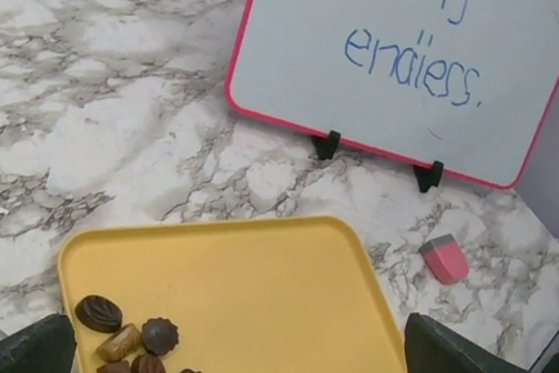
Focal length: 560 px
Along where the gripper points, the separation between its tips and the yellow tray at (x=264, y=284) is 23 cm.
